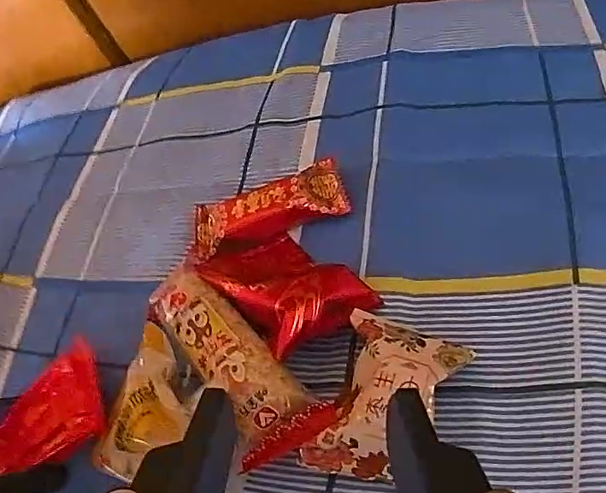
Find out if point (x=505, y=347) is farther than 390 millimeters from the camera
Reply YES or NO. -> NO
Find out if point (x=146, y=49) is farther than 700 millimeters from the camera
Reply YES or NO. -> NO
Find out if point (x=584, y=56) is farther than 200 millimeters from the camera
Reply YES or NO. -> YES
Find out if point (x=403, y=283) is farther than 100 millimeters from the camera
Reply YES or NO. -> YES
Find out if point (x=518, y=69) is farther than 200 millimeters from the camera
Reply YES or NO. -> YES
